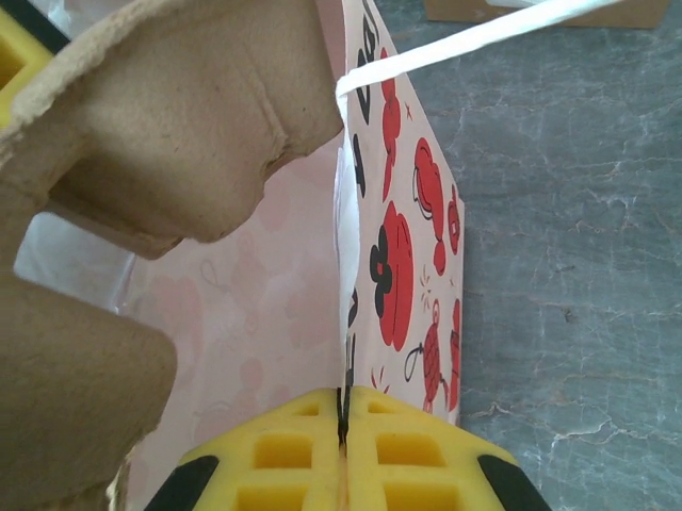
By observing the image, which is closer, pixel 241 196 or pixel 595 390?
pixel 241 196

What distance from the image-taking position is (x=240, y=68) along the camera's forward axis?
0.085m

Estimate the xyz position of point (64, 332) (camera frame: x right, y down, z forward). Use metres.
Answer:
(-0.045, 0.013, 0.066)

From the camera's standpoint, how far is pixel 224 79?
83 mm

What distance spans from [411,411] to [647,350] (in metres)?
0.309

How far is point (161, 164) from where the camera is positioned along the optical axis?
0.080 metres

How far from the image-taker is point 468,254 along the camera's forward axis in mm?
362

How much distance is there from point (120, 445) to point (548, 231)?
34.4 cm

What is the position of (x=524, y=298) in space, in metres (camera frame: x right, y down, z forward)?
(0.146, 0.038, 0.339)

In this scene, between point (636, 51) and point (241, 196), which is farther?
point (636, 51)

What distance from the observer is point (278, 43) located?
0.087 metres

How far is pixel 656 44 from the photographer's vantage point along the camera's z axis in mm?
349

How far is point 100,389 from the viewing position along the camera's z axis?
70 millimetres

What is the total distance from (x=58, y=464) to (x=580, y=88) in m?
0.428

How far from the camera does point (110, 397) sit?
0.236 ft

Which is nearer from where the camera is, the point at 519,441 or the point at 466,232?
the point at 519,441

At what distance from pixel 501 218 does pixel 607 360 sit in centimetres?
13.6

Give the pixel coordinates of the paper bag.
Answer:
[410,266]
